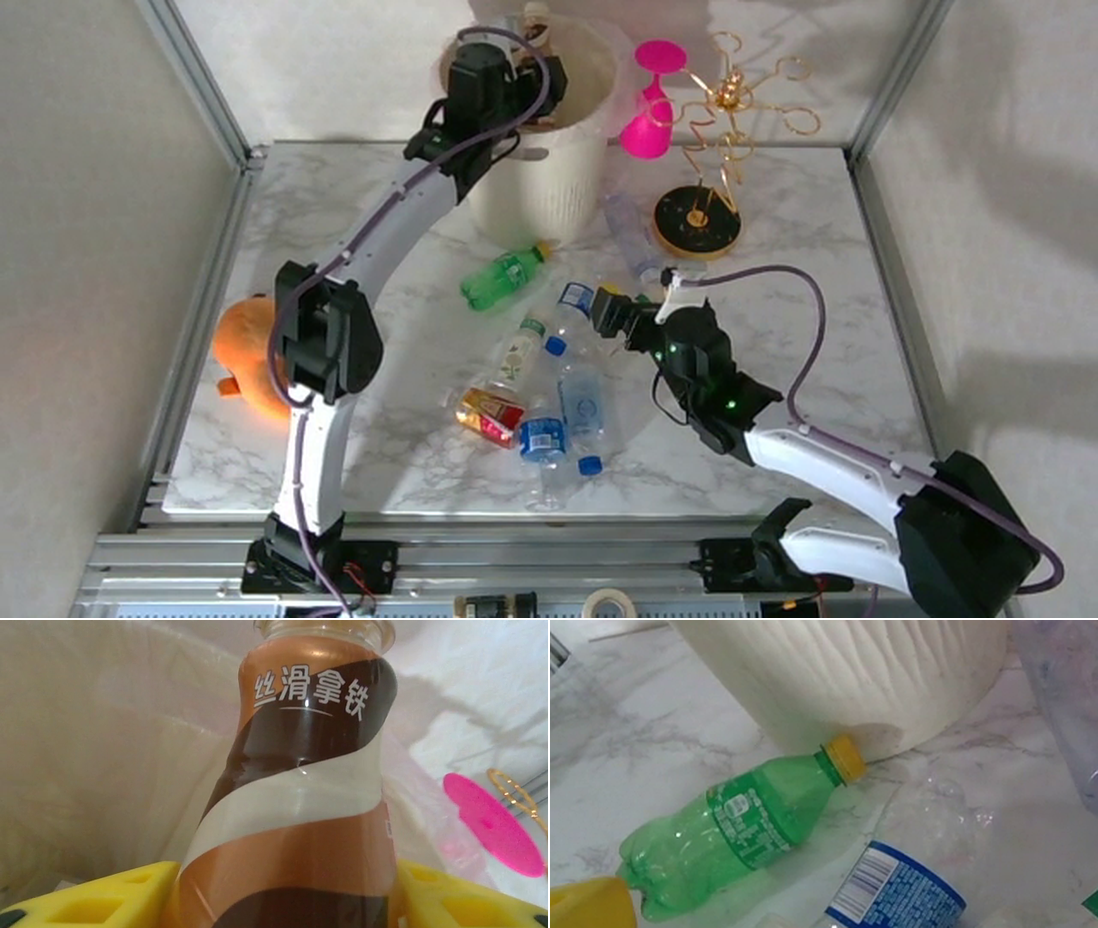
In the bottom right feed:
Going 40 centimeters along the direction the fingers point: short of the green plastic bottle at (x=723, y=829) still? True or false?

false

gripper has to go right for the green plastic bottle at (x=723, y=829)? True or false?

false

